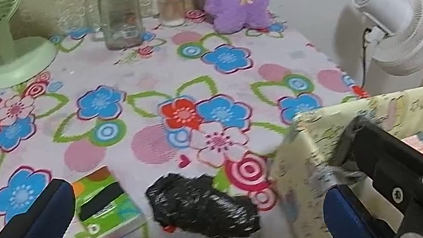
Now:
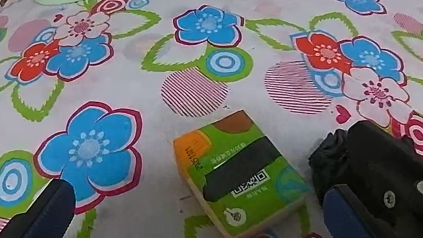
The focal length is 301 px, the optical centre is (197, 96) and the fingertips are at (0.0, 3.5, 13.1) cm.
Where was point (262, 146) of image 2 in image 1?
[113, 188]
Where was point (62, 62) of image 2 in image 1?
[3, 138]
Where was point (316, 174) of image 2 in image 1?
[150, 203]
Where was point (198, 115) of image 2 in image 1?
[85, 170]
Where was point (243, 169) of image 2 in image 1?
[101, 202]
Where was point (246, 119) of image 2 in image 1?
[106, 172]
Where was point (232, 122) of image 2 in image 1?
[97, 174]
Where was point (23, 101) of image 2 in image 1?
out of view
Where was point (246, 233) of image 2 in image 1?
out of view
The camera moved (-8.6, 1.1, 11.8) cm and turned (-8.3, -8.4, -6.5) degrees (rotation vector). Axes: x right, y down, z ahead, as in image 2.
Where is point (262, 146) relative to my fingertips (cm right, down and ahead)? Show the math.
In image 1: (113, 188)
Lens distortion: too large to triangulate
Estimated depth ≈ 17.5 cm
Right of the camera ≈ 3.9 cm
Down from the camera ≈ 3.0 cm
Offset = (right, down, depth) − fingertips = (3.9, 3.0, 17.5) − (0.0, 3.5, 13.1) = (3.9, -0.5, 4.4) cm
Between the fingers? no
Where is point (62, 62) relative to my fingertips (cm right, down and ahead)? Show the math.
In image 1: (3, 138)
Lens distortion: too large to triangulate
Estimated depth ≈ 28.2 cm
Right of the camera ≈ -13.6 cm
Down from the camera ≈ -3.4 cm
Offset = (right, down, depth) − fingertips = (-13.6, -3.4, 28.2) − (0.0, 3.5, 13.1) = (-13.6, -6.9, 15.1) cm
Between the fingers? no
